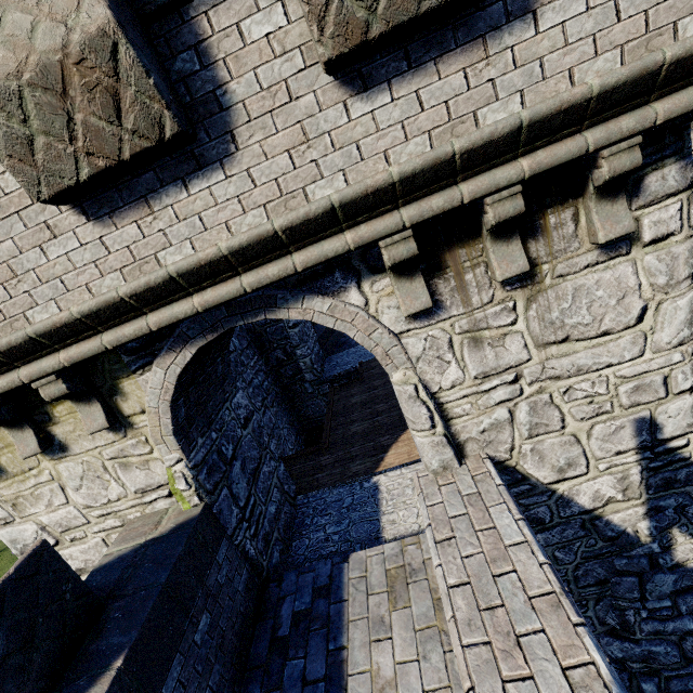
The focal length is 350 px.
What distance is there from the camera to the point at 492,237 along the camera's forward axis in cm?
339

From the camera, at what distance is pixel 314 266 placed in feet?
10.8

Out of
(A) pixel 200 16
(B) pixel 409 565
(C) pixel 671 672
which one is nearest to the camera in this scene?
(A) pixel 200 16

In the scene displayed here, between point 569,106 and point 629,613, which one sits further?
point 629,613

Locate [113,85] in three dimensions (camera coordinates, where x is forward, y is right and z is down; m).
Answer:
(2.37, -1.60, -1.79)

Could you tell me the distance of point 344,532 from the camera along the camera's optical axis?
599 centimetres

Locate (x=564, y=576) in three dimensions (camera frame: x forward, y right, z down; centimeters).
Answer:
(509, 321, 338)

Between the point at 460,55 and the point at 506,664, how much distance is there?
4473 millimetres

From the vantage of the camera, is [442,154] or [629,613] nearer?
[442,154]

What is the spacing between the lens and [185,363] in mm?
3955

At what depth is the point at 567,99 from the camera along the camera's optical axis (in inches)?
104

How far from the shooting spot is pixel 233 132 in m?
2.82

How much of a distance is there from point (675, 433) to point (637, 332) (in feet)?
5.01

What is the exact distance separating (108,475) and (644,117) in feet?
22.5

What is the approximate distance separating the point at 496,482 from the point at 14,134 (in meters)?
5.26

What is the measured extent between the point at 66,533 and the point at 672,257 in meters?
8.30

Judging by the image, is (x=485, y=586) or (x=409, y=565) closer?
(x=485, y=586)

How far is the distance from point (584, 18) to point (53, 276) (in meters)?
4.86

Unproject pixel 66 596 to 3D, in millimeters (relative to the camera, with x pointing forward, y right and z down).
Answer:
(3230, -2610, 2327)

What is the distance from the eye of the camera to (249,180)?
2.94 meters

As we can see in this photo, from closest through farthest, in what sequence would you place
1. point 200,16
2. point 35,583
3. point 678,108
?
point 200,16, point 678,108, point 35,583

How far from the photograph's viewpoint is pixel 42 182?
8.80 feet

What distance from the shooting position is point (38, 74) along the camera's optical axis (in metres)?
2.29
